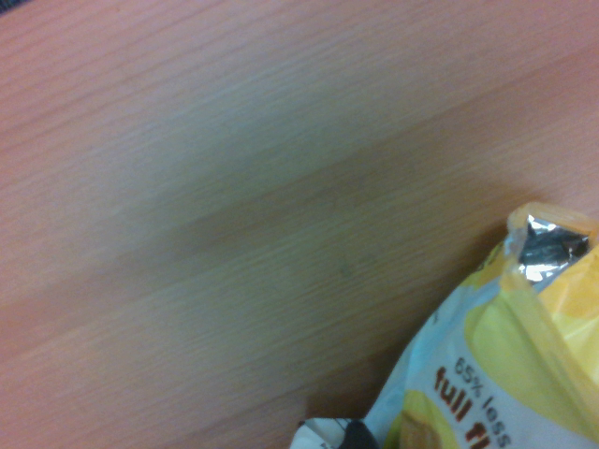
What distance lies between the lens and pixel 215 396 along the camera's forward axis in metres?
0.132

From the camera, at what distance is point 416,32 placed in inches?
4.71

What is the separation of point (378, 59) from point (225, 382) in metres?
0.080

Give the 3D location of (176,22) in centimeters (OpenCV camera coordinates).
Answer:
(-2.6, -4.1, 11.9)

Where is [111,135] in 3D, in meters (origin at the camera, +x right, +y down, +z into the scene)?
(-0.040, -0.018, 0.121)

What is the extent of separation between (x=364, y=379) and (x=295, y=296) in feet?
0.081

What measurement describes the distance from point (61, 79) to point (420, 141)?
0.077 m

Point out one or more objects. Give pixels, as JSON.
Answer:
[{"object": "chip bag", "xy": [497, 374]}]

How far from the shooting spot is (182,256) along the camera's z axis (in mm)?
126

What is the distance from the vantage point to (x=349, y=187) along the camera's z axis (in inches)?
4.85

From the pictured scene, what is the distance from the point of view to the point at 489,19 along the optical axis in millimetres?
118

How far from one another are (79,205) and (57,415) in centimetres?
5.0

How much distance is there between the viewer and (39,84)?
0.392ft

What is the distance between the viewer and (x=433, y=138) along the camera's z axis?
0.123 m

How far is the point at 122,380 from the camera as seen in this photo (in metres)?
0.131
